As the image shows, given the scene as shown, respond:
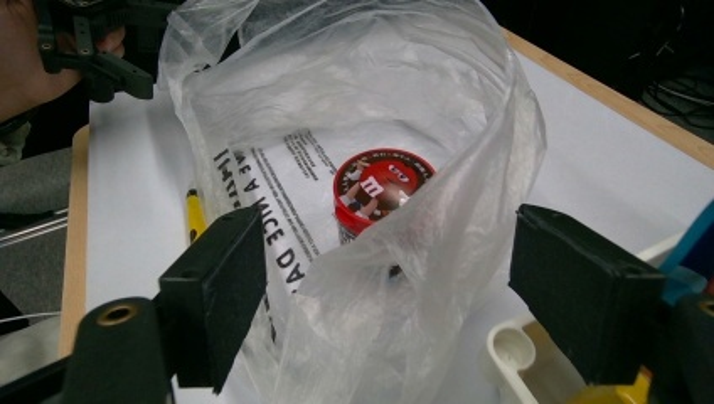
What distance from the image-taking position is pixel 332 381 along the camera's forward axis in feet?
0.540

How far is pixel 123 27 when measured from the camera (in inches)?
12.78

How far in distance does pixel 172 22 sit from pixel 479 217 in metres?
0.292

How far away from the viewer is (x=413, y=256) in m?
0.141

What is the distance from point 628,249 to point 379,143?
0.220 meters

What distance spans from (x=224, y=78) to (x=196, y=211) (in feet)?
0.397

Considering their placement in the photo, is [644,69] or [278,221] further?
[644,69]

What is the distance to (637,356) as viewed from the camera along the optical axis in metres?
0.068

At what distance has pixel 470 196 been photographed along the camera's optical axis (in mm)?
161

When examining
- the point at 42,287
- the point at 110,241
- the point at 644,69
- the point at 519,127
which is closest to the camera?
the point at 519,127

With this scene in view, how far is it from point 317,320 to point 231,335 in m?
0.108

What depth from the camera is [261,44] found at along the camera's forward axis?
0.981 ft

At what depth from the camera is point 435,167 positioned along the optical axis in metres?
0.332

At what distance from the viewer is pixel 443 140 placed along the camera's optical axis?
0.348 m

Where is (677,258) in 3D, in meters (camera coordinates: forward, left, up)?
(0.161, -0.142, -0.025)

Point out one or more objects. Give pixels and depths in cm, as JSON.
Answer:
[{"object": "lid", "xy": [383, 191], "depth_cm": 21.2}]

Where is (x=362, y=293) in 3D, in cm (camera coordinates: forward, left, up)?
(17.7, -0.3, -4.4)

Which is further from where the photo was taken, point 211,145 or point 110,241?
point 211,145
